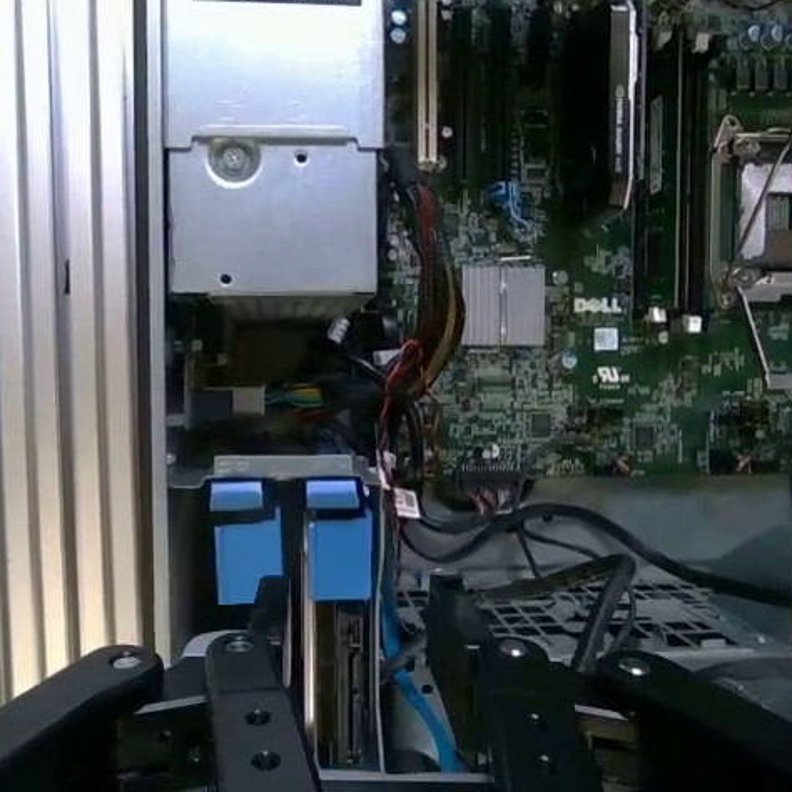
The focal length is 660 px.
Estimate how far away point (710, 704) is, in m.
0.093
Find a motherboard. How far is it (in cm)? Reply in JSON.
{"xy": [629, 156], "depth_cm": 27.9}
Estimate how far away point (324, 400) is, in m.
0.294
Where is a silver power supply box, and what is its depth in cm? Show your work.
Pixel: (276, 72)
Edges: (167, 154), (376, 154)
Apparent size = 376 − 167 = 209 px
Actual size ≈ 6.2 cm
Depth = focal length × actual size ÷ apparent size = 660 × 6.2 ÷ 209 = 19.6 cm
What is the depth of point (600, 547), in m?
0.368
